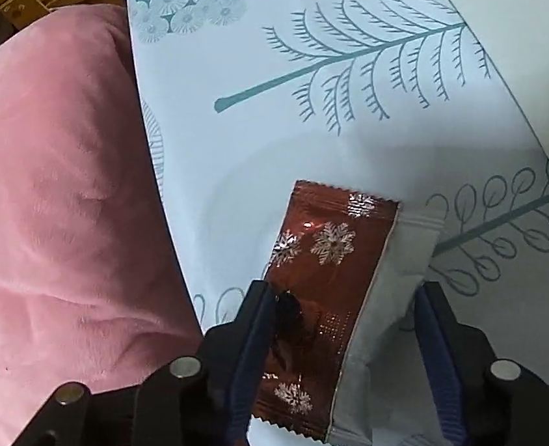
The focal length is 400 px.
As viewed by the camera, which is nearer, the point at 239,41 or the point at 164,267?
the point at 239,41

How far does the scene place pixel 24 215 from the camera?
0.30 metres

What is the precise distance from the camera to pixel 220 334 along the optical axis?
9.5 centimetres

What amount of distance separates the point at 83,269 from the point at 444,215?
281 mm

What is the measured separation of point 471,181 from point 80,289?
293 mm

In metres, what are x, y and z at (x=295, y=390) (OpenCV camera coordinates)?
(0.005, 0.053, 0.119)

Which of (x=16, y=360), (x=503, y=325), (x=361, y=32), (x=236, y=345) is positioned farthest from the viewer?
(x=16, y=360)

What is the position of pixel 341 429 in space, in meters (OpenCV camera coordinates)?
(0.019, 0.065, 0.113)

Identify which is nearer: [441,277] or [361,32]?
[441,277]

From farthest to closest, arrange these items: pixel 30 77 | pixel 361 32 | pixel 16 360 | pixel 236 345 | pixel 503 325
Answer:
pixel 30 77 > pixel 16 360 > pixel 361 32 > pixel 503 325 > pixel 236 345

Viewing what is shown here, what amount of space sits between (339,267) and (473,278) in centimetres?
4.9

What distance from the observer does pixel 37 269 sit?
0.976 ft

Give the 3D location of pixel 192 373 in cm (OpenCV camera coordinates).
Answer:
(-1.8, 3.1, 7.9)

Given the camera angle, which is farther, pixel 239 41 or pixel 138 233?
pixel 138 233

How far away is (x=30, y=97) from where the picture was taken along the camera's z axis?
32.8cm

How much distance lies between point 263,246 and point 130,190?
0.26 meters

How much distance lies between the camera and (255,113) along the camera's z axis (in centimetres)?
15.1

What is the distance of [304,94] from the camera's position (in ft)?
0.49

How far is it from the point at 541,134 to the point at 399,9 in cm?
8.2

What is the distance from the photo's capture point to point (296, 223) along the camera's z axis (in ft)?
0.45

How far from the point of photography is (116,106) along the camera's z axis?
0.37 meters

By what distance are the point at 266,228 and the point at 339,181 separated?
3.1 cm

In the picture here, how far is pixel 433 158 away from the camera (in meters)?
0.14
